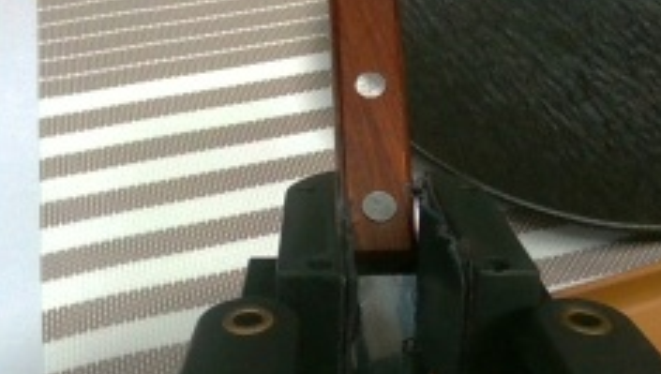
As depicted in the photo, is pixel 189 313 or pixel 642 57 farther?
pixel 642 57

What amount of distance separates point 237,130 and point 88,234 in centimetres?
7.1

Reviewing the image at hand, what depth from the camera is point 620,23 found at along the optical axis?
0.284 meters

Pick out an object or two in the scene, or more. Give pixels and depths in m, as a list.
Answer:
- dark plate (628, 49): 0.274 m
- wooden handle (364, 66): 0.104 m

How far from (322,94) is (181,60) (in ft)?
0.218

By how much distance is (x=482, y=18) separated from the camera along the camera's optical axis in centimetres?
28.2

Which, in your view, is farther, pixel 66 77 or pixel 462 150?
pixel 66 77

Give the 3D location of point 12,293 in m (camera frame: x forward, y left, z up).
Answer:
(0.202, 0.107, -0.036)

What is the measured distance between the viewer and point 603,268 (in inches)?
8.32

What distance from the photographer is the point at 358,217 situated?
9.6 cm

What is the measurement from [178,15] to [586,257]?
0.690ft

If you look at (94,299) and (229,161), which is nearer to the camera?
(94,299)

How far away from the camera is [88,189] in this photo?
230 millimetres

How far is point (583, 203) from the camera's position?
20.8 centimetres

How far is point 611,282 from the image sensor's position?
0.196 m

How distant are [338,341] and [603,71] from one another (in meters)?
0.232

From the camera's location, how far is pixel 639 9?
0.289 meters

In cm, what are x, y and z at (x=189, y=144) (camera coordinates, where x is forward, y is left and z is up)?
(24.4, 5.6, 1.7)
